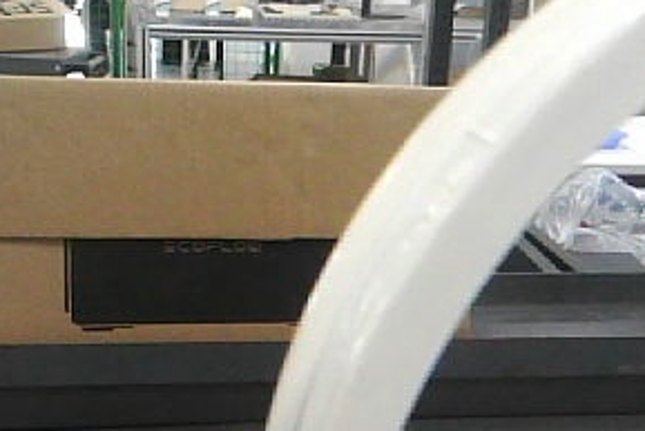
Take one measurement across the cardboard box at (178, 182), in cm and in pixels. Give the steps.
Actual size ≈ 21.3 cm
Opposite edges: (178, 83), (178, 338)
Apparent size = 338 - 83 = 255 px
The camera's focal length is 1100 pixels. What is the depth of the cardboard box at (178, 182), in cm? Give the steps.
Distance from the camera = focal length × actual size / apparent size = 1100 × 21.3 / 255 = 91.9 cm
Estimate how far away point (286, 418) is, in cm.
10.0
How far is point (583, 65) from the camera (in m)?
0.09
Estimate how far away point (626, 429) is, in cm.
97.1
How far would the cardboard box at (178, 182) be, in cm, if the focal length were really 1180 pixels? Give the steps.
Distance from the camera = focal length × actual size / apparent size = 1180 × 21.3 / 255 = 98.6 cm
